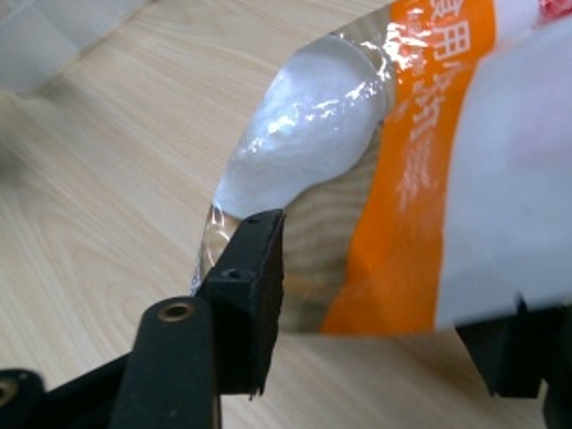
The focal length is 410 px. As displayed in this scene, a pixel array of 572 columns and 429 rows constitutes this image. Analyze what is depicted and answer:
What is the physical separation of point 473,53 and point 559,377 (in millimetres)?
105

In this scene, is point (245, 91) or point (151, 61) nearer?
point (245, 91)

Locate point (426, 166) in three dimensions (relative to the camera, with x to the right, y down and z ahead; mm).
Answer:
(38, -13, 107)

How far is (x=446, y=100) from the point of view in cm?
11.4

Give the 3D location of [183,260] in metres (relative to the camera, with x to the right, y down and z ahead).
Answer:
(-0.050, 0.023, 0.207)

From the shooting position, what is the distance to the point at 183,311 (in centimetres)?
7.1

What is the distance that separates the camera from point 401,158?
117mm

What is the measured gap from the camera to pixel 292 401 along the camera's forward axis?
157 mm

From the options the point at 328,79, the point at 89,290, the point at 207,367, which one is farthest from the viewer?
the point at 89,290

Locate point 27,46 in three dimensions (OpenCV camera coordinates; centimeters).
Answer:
(-18.3, -12.0, 30.6)

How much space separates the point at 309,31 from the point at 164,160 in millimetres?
126

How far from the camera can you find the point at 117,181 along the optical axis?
253 mm

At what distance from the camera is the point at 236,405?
163mm

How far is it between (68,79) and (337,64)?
0.842 ft

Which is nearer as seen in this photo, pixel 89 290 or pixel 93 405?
pixel 93 405

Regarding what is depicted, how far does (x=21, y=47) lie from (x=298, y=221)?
0.284 m

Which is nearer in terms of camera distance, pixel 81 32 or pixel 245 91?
pixel 245 91

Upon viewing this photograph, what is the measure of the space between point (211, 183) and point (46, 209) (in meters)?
0.110

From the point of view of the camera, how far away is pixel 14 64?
0.307 meters

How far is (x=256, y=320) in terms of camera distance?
0.242 ft

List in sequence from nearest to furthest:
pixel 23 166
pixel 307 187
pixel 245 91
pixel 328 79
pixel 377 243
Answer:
pixel 377 243
pixel 307 187
pixel 328 79
pixel 245 91
pixel 23 166

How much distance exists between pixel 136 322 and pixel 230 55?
0.599ft

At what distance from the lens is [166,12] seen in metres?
0.340
